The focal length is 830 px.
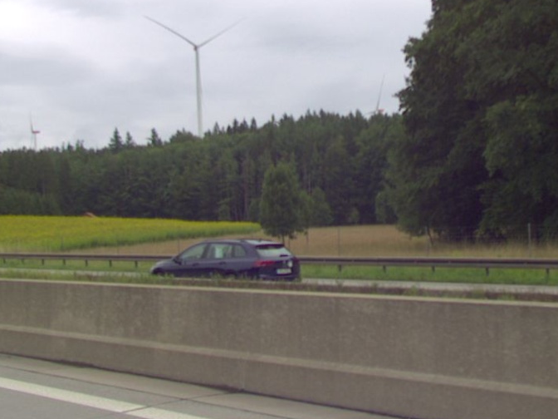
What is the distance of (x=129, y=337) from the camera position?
373 inches

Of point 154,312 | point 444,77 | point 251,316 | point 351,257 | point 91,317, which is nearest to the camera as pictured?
point 251,316

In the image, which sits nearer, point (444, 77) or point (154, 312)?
point (154, 312)

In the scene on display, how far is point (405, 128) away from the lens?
68714 millimetres

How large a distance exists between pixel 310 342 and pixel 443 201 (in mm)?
67511

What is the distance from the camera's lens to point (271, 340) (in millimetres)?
7969

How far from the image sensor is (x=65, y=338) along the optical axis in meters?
10.3

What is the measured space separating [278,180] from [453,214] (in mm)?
15939

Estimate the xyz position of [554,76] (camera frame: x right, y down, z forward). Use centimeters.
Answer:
(1510, -705, 4533)

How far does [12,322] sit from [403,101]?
57.6 meters

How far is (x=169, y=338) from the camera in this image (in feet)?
29.5

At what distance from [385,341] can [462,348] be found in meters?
0.74

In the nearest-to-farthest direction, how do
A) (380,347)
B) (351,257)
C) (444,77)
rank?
(380,347)
(351,257)
(444,77)

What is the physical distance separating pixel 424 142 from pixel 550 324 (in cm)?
7130

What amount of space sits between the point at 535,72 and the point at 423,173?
1865cm

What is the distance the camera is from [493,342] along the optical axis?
21.0ft

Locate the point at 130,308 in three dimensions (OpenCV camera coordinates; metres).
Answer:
(-1.69, 1.11, 9.51)

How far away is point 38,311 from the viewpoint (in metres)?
10.8

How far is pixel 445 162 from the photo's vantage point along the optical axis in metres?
66.6

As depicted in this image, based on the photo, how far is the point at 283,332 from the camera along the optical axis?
7897mm

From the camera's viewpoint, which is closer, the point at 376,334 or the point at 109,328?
the point at 376,334

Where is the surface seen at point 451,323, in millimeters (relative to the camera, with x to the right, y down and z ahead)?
(1411, 912, 6727)

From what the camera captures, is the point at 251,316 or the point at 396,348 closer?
the point at 396,348
